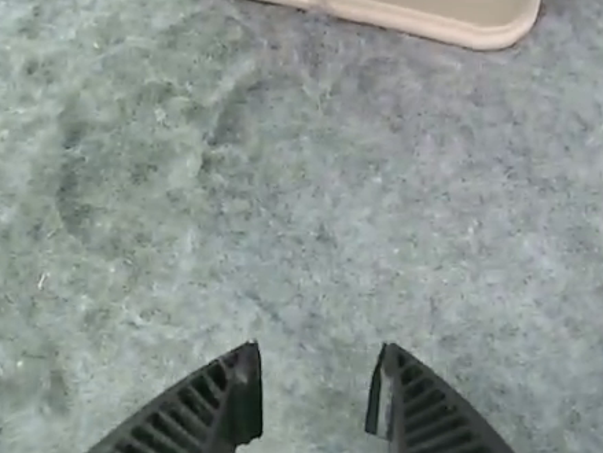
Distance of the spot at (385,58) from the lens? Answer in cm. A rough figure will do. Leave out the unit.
21
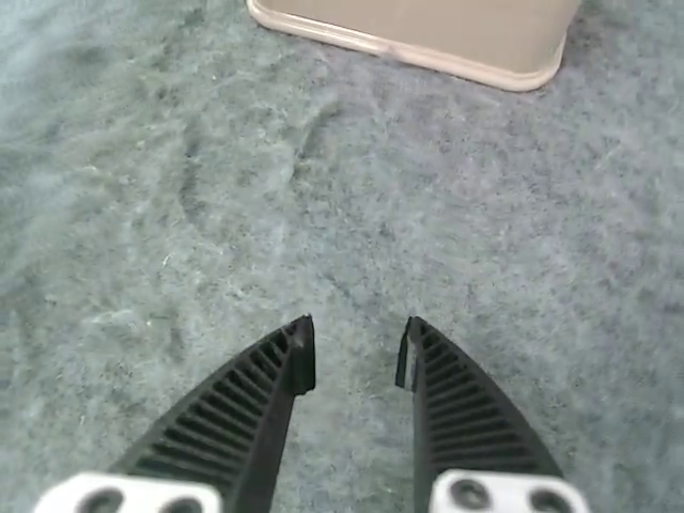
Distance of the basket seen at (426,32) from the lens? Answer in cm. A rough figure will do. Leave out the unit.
20
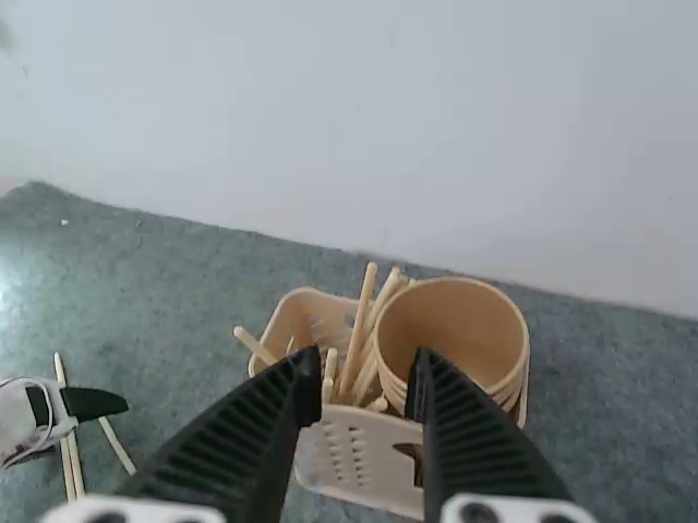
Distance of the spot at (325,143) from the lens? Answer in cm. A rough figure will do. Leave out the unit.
48
